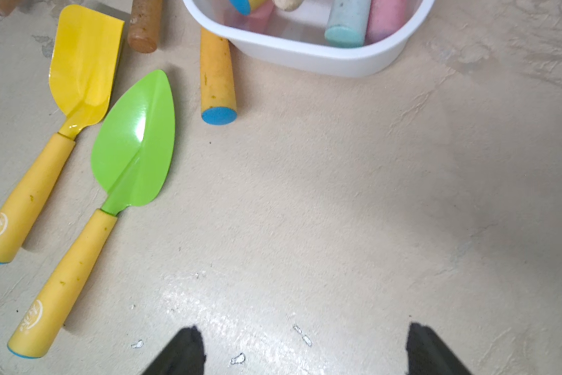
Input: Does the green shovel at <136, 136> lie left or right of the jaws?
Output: Left
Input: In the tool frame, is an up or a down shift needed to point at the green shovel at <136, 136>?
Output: Down
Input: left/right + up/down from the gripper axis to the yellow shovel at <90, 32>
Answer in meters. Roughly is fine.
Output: Left 0.18 m, up 0.05 m
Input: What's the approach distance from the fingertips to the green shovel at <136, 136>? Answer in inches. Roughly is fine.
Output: 7 in
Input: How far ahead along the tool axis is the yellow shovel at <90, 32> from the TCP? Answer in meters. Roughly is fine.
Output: 0.24 m
